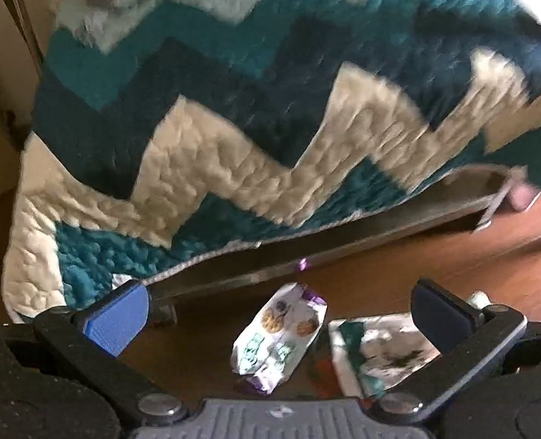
Question: Does the point at [268, 311] or the point at [387, 135] sit farther from the camera?
Answer: point at [268, 311]

Question: Is the point at [313, 374] in front of the point at [327, 264], as seen from the camera?
Answer: Yes.

Question: From the point at [354, 342], how far is the point at [268, 311]? In centimeters, please. A rough figure will do. Digits only.
Answer: 13

